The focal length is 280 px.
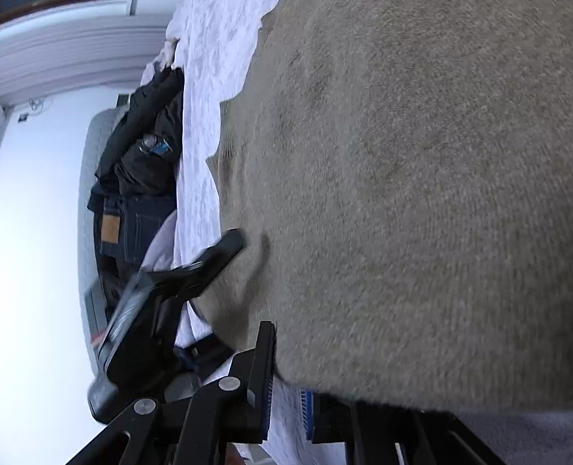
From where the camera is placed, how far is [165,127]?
0.604 m

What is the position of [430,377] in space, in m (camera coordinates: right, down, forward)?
(0.048, 0.047, 0.073)

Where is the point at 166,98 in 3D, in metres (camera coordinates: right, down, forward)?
(-0.303, -0.353, 0.603)

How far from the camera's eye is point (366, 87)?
0.108 m

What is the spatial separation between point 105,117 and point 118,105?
0.347 m

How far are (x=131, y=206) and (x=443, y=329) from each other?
2.728ft

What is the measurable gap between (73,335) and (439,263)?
1.622 meters

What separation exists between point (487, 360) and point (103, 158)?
2.858ft

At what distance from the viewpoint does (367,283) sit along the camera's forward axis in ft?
0.386

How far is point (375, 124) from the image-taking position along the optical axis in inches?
4.25

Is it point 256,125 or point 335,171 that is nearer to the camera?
point 335,171

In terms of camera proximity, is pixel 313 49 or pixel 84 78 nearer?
pixel 313 49

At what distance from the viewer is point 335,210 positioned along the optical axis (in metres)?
0.139

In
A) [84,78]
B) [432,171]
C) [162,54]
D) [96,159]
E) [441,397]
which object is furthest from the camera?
[84,78]

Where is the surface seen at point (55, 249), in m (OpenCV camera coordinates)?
(-1.313, 0.051, 1.161)

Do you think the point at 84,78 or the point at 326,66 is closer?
the point at 326,66

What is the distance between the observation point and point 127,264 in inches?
31.88

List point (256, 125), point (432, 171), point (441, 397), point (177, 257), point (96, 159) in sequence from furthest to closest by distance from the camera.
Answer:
1. point (96, 159)
2. point (177, 257)
3. point (256, 125)
4. point (432, 171)
5. point (441, 397)

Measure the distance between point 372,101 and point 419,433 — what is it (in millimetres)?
124

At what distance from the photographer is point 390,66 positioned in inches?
3.69

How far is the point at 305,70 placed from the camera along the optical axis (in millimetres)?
147

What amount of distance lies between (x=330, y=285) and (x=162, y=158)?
2.136 feet

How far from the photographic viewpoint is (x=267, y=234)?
207mm
